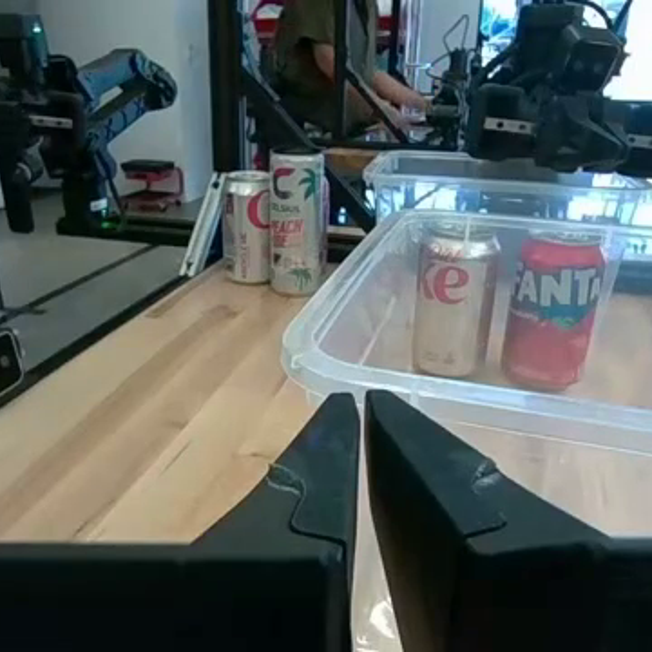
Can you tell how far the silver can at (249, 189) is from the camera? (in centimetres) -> Along the camera's viewing axis, the silver can at (249, 189) is 64 cm out.
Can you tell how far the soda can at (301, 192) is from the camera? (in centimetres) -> Along the camera's viewing axis, the soda can at (301, 192) is 61 cm out.
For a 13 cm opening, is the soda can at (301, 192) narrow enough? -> Yes.
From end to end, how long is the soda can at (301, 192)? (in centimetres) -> The estimated length of the soda can at (301, 192) is 16 cm.
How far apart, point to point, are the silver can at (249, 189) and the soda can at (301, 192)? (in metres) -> The Euclidean distance from the silver can at (249, 189) to the soda can at (301, 192) measures 0.07 m.
